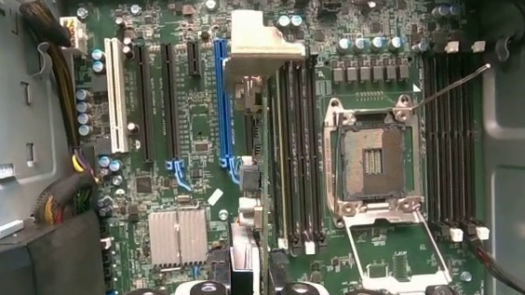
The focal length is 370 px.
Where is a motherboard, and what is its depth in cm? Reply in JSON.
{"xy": [350, 178], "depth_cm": 29.0}
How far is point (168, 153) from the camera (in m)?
0.285
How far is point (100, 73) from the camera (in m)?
0.282
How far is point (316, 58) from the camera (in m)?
0.284
